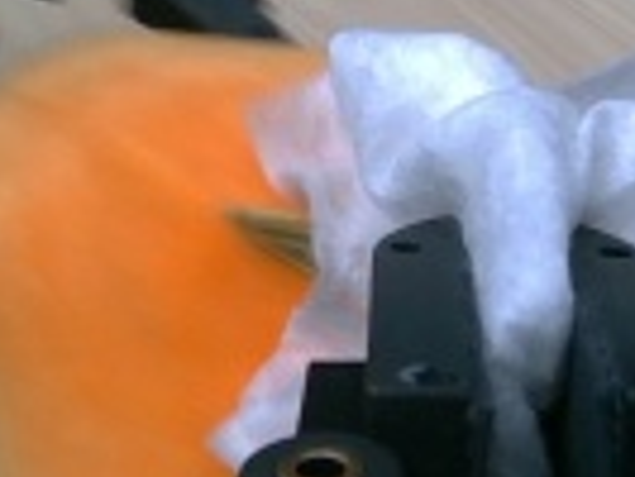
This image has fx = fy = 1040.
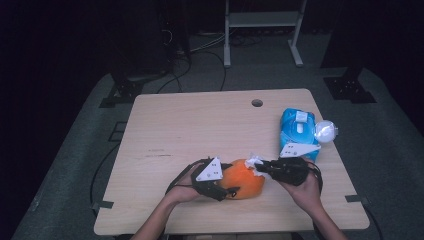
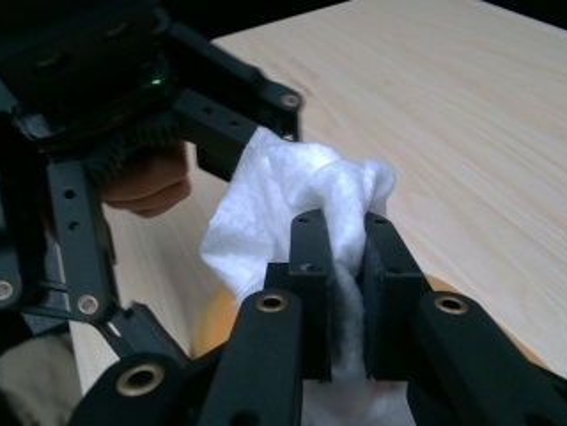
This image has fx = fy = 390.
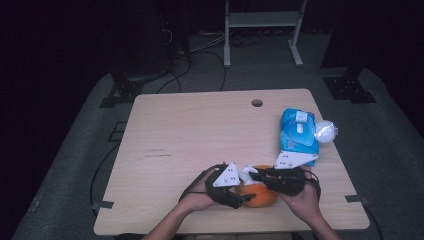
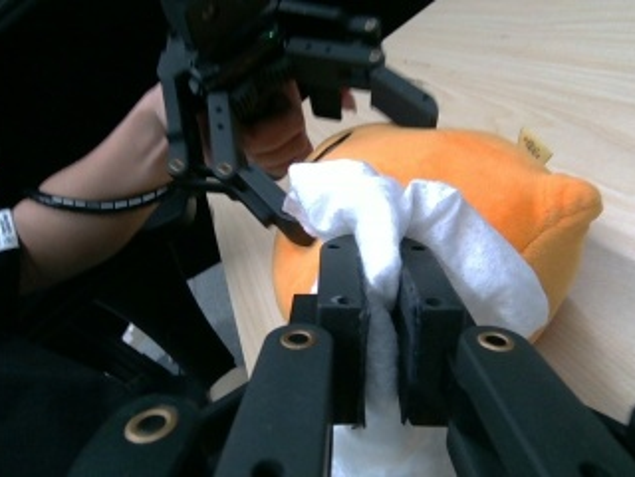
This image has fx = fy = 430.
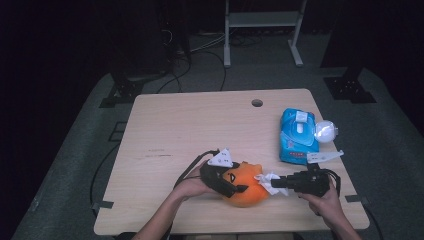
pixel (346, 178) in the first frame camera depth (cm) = 12.2
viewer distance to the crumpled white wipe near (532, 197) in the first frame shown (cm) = 9.6
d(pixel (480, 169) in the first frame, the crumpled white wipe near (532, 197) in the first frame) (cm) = 0.6
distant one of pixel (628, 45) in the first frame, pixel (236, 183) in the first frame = pixel (628, 45) in the first frame
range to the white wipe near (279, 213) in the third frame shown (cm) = 11.1
